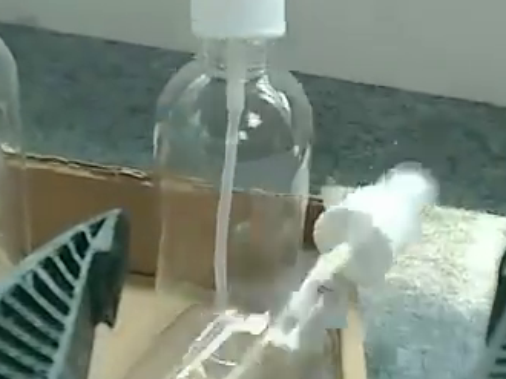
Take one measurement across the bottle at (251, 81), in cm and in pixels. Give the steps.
True span ≈ 3.0 cm
Opposite edges: (174, 75), (299, 85)
Span in pixels = √((299 − 174)² + (85 − 75)²) = 125 px
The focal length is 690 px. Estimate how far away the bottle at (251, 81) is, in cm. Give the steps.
Distance from the camera = focal length × true span / span in pixels = 690 × 3.0 / 125 = 16.6 cm
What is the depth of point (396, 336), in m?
0.226
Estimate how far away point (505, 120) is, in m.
0.353
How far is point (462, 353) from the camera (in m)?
0.222
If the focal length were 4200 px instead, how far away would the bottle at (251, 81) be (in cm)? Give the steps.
Distance from the camera = focal length × true span / span in pixels = 4200 × 3.0 / 125 = 100.8 cm
